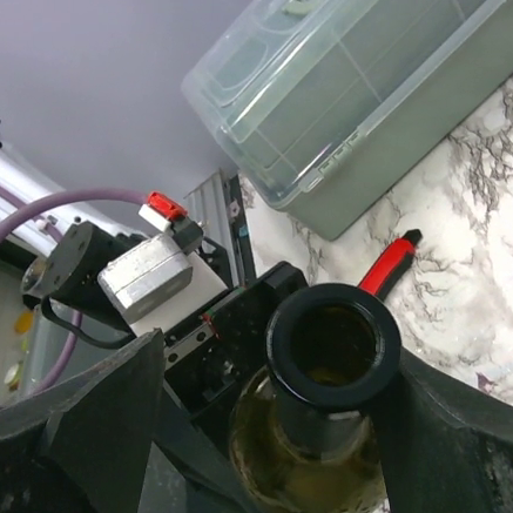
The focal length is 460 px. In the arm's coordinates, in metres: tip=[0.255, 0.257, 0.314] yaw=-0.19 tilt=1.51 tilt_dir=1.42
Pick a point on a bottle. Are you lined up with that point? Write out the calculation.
Bottle: pixel (304, 454)
Where the gripper would land, going straight down: (501, 492)
Offset right in the image ≈ -0.007 m
Offset up in the image ≈ -0.028 m (as if seen from straight overhead; perspective puts the point's pixel above the landing spot)
Image right, in the arm's axes = (cos(yaw), sin(yaw)) = (cos(-0.19), sin(-0.19)) = (0.982, -0.189)
Image up, in the arm's axes = (-sin(yaw), cos(yaw)) = (0.189, 0.982)
Move = offset right × image right + offset up × image up = -0.007 × (0.982, -0.189) + (-0.028) × (0.189, 0.982) = (-0.012, -0.026) m
New position = tip + move = (0.255, 0.257) + (-0.012, -0.026) = (0.243, 0.231) m
Length of the move = √((-0.012)² + (-0.026)²) = 0.029 m
Lined up (within 0.02 m)? 0.029 ≥ 0.02, so no
